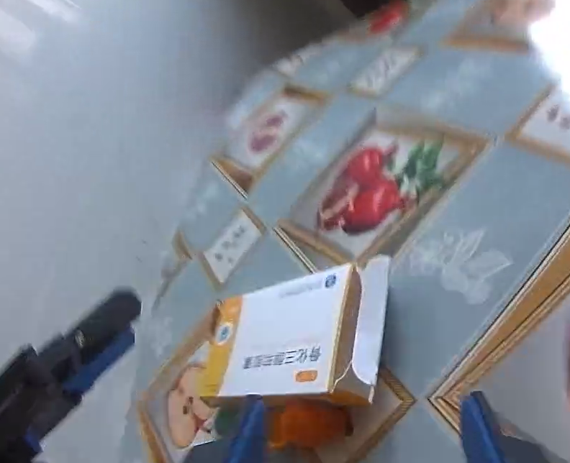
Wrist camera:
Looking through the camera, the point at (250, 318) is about 26.7 cm away.
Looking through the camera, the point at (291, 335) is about 23.1 cm away.
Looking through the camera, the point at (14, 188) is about 41.5 cm away.
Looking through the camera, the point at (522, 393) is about 14.9 cm away.
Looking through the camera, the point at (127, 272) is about 50.0 cm away.
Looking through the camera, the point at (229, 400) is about 24.3 cm away.
